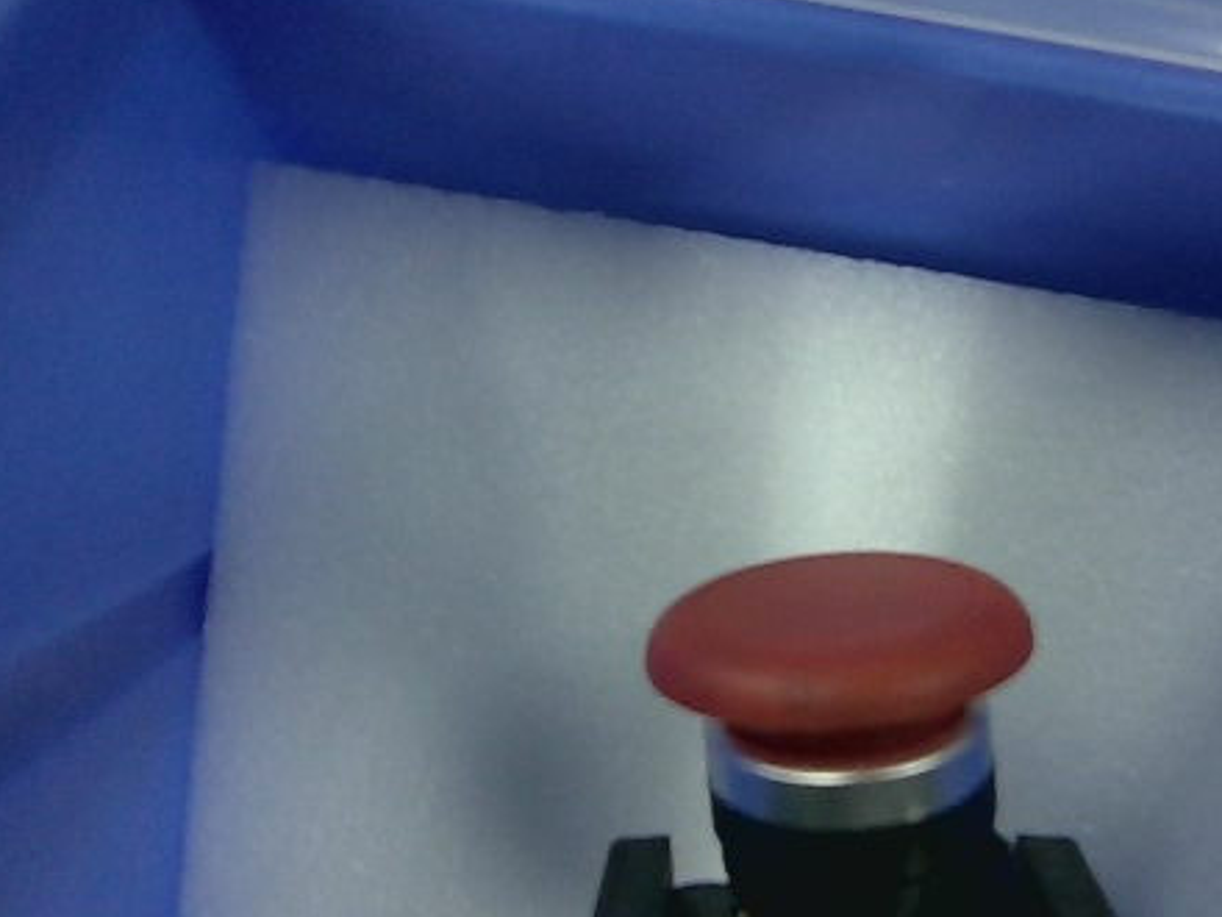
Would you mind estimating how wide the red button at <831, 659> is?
Roughly 40mm
